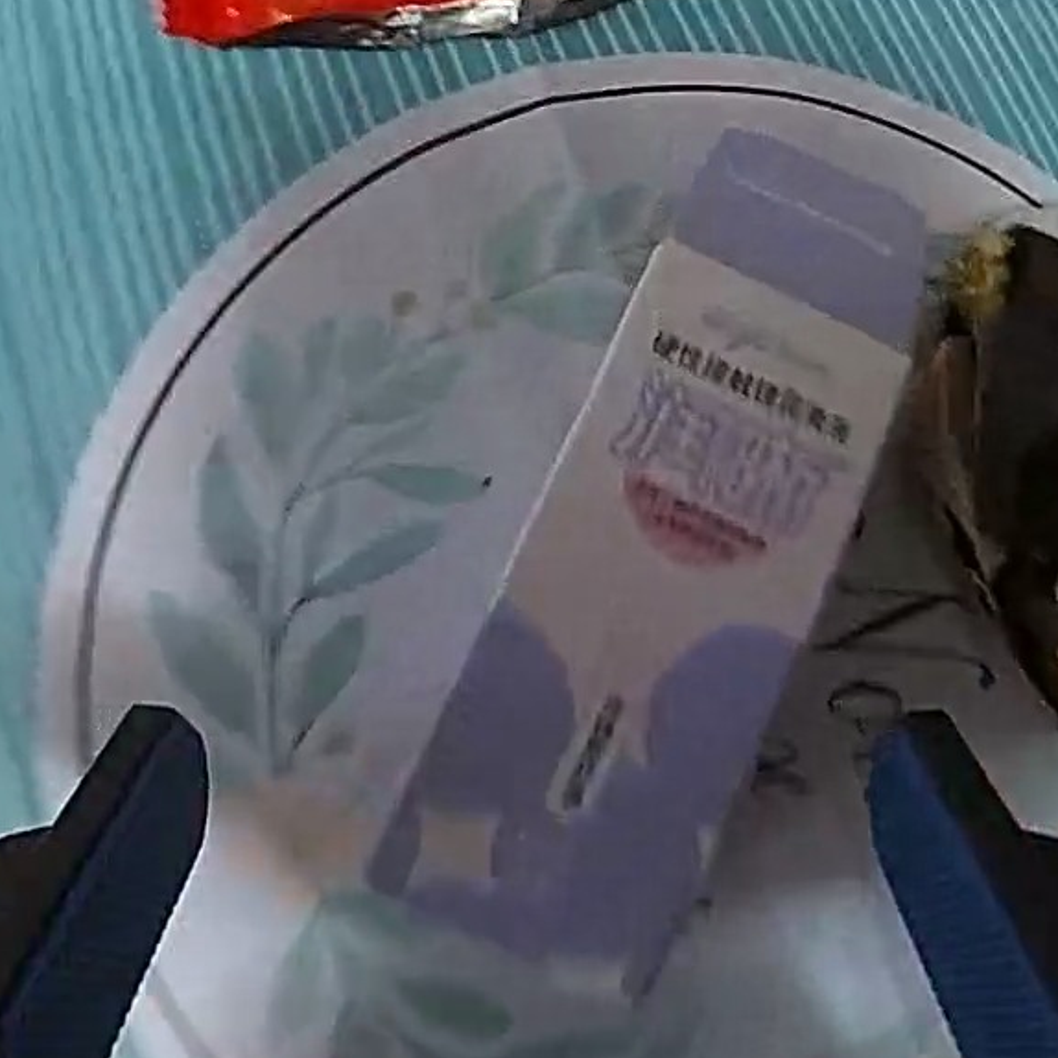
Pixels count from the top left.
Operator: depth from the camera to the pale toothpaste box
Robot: 11.7cm.
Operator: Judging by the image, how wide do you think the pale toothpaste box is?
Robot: 3.3cm.
